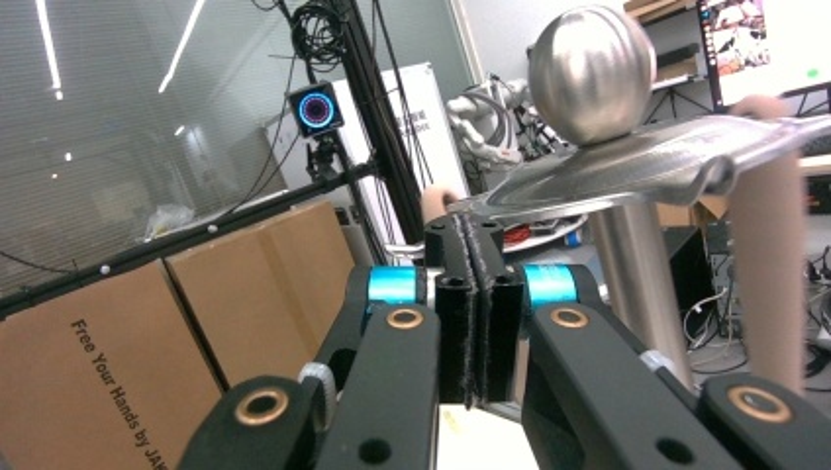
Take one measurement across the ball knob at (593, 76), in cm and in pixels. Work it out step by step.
Real size ≈ 3.2 cm
Edge pixels: (528, 76), (655, 76)
Size in the image = 655 − 528 = 127 px
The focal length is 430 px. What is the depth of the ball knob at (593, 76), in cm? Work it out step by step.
Distance from the camera = focal length × real size / size in the image = 430 × 3.2 / 127 = 10.8 cm
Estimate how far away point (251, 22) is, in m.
2.702
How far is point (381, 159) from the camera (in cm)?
138.7
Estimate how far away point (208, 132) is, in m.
2.550
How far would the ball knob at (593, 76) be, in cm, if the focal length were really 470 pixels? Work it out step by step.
Distance from the camera = focal length × real size / size in the image = 470 × 3.2 / 127 = 11.8 cm
